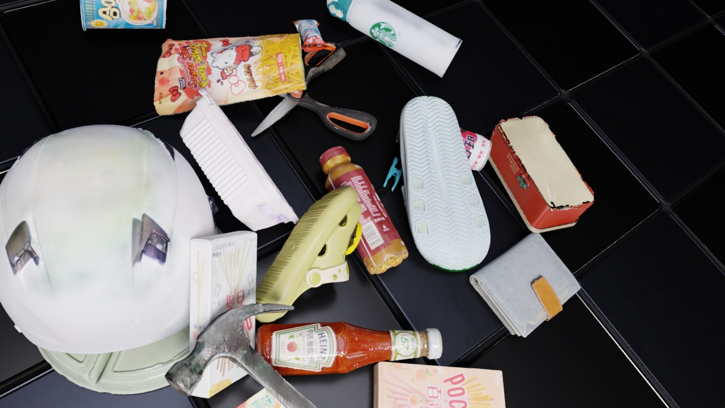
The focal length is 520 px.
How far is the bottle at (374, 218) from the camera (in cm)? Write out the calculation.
Edge pixels: (327, 150), (392, 267)
Real size ≈ 17.7 cm
Size in the image = √((392 - 327)² + (267 - 150)²) = 134 px
Distance = focal length · real size / size in the image = 520 · 17.7 / 134 = 68.7 cm
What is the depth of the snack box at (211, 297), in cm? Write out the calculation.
Edge pixels: (222, 233), (220, 391)
Real size ≈ 16.4 cm
Size in the image = √((222 - 220)² + (391 - 233)²) = 158 px
Distance = focal length · real size / size in the image = 520 · 16.4 / 158 = 54.0 cm
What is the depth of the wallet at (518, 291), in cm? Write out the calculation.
Edge pixels: (492, 310), (558, 256)
Real size ≈ 11.6 cm
Size in the image = √((558 - 492)² + (310 - 256)²) = 85 px
Distance = focal length · real size / size in the image = 520 · 11.6 / 85 = 71.0 cm
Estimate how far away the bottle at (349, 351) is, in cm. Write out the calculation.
Edge pixels: (255, 349), (442, 344)
Real size ≈ 21.0 cm
Size in the image = √((442 - 255)² + (349 - 344)²) = 187 px
Distance = focal length · real size / size in the image = 520 · 21.0 / 187 = 58.4 cm
